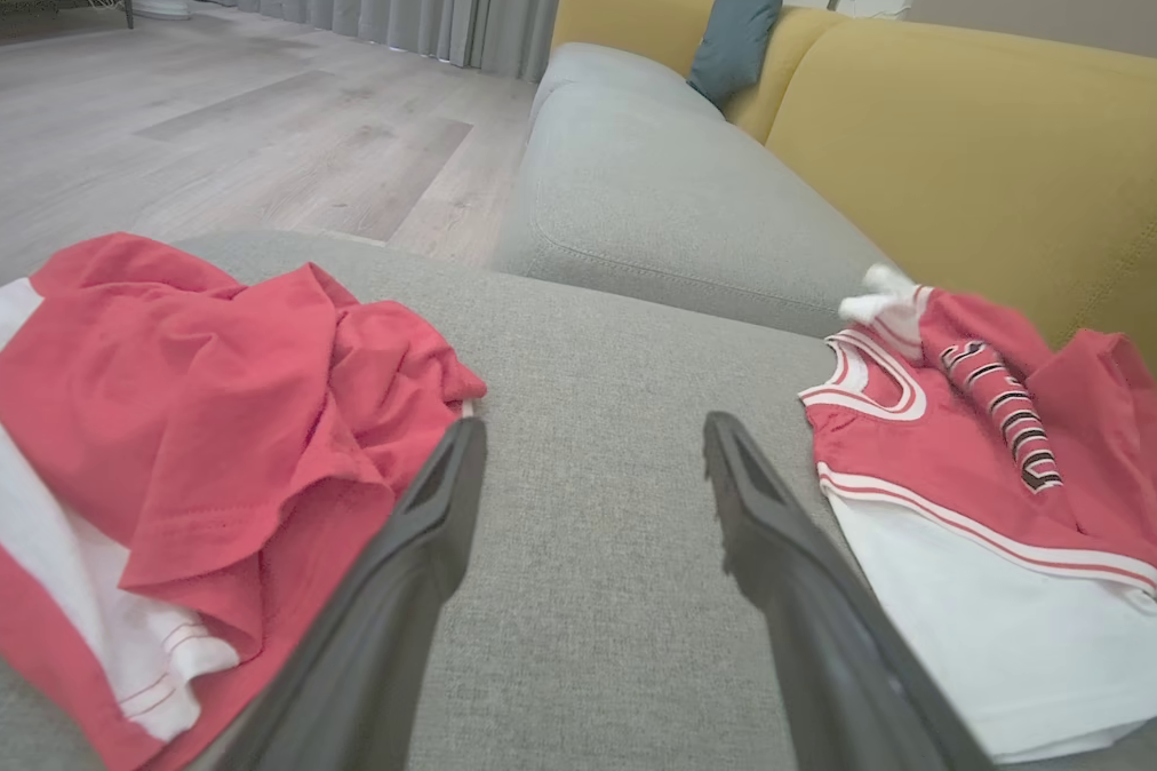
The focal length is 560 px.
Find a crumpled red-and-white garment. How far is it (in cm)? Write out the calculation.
Position in the image: (158, 428)
Edges: (3, 655), (291, 271)
Span in the image = √((291 - 3)² + (655 - 271)²) = 480 px
True span ≈ 16.0 cm
Distance from the camera = focal length × true span / span in the image = 560 × 16.0 / 480 = 18.7 cm
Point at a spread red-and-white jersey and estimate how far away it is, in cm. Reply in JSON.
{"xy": [957, 463], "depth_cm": 30.1}
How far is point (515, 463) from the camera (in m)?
0.244
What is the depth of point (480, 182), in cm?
165.7
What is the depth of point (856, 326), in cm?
45.7
